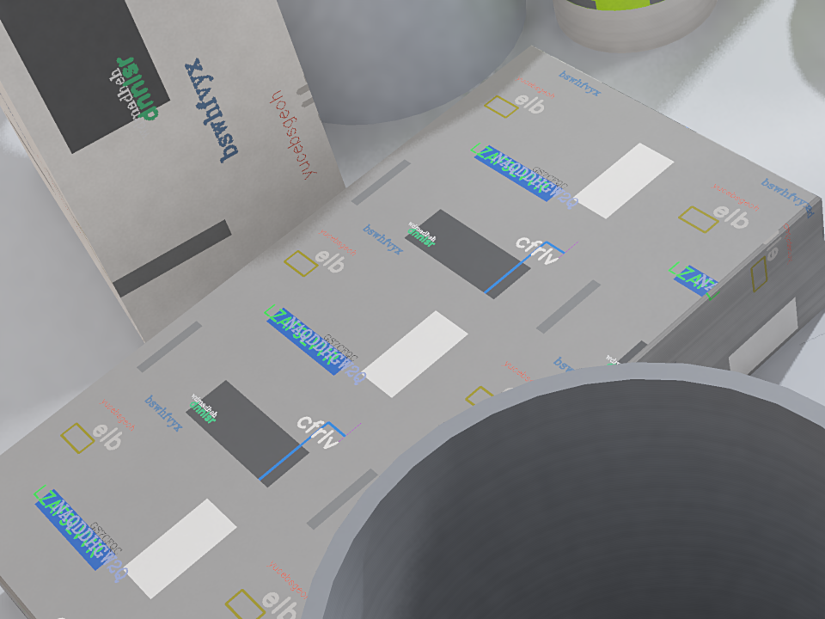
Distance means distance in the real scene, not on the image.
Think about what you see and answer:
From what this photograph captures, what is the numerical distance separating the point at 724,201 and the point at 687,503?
119mm

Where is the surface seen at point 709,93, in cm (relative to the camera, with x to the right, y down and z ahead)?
(7.9, -5.7, 42.3)

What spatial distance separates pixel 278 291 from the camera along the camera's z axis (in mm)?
360

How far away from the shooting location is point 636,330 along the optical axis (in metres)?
0.328

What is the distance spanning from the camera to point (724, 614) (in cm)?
26.5

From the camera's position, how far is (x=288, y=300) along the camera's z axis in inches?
14.06

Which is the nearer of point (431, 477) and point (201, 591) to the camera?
point (431, 477)

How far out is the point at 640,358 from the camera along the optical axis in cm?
32.4

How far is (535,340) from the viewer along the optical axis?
1.090ft

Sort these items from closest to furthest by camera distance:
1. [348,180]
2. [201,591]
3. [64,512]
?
[201,591]
[64,512]
[348,180]

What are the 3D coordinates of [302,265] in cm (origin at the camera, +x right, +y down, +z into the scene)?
(-2.5, -1.0, 36.4)

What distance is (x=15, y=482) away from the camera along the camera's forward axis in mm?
340

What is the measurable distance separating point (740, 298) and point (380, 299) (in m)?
0.078

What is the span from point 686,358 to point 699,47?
0.131m

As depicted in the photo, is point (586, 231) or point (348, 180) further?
point (348, 180)

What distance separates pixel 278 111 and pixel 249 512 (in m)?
0.106

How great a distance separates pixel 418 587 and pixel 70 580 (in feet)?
0.362

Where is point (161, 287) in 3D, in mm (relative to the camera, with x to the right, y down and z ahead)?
(-62, -5, 394)

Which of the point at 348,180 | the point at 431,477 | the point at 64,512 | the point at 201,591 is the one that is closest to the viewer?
the point at 431,477

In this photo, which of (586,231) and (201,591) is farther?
(586,231)

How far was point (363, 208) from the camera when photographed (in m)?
0.371

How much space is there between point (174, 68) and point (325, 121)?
3.85 inches

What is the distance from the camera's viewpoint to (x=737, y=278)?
0.334 meters
